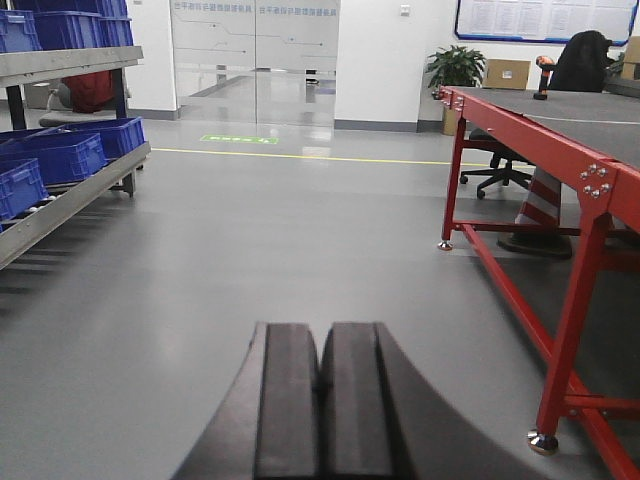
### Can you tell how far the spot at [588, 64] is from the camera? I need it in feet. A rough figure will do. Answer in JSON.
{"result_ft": 10}

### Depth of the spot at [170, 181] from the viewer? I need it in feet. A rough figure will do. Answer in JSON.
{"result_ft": 11}

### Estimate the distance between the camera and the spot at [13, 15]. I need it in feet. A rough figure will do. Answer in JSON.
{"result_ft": 5}

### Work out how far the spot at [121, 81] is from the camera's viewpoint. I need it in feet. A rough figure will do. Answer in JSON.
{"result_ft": 9}

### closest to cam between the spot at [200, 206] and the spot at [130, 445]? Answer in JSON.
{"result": "spot at [130, 445]"}

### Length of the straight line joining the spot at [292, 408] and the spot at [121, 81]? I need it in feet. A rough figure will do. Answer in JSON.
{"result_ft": 10}

